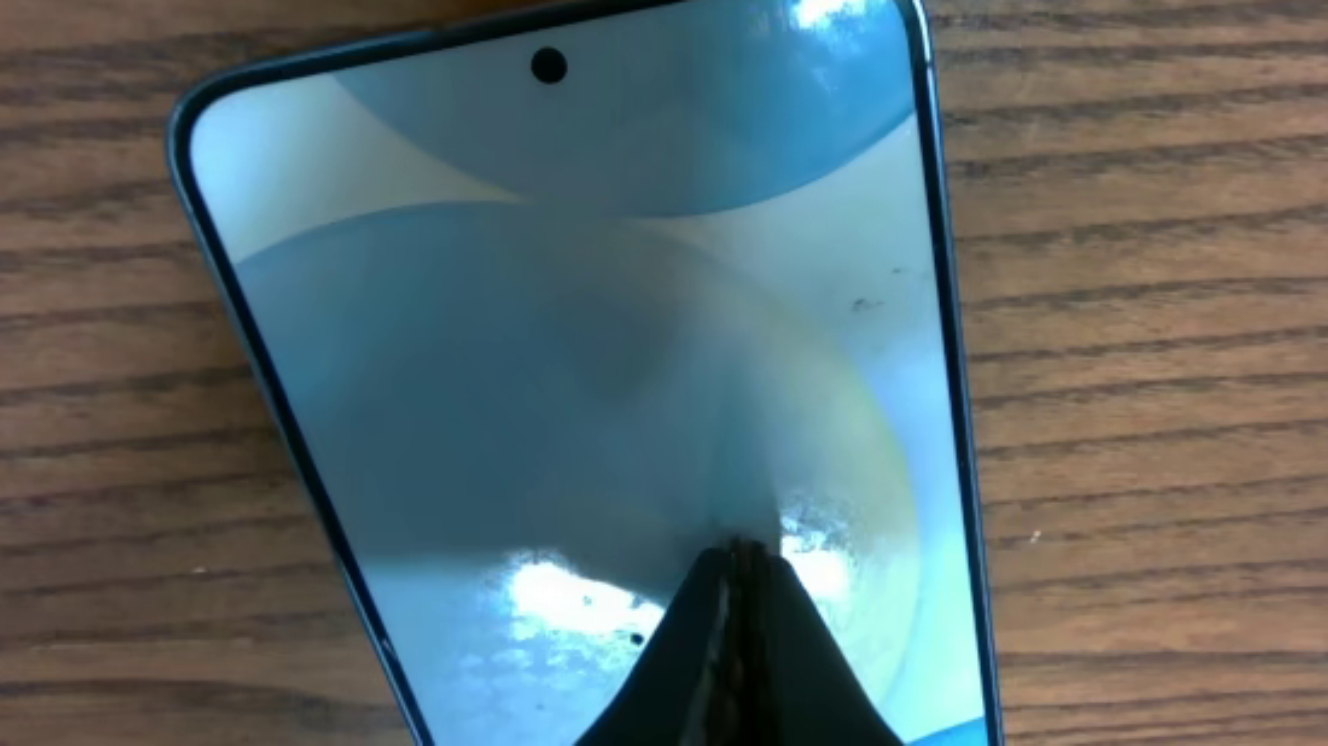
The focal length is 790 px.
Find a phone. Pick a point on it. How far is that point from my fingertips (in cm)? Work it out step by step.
Where the fingertips would meet: at (746, 591), depth: about 9.5 cm
Phone: at (571, 216), depth: about 8.0 cm
Ahead = object depth - fingertip depth = 8.0 - 9.5 = -1.5 cm
Right of the fingertips: about -1.8 cm
Down from the fingertips: about -4.4 cm
Total distance = sqrt(ahead^2 + right^2 + down^2) = sqrt((-1.5)^2 + (-1.8)^2 + (-4.4)^2) = 5.0 cm
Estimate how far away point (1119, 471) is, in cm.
11.0
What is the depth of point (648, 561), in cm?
9.4
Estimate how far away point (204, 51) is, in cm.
7.9
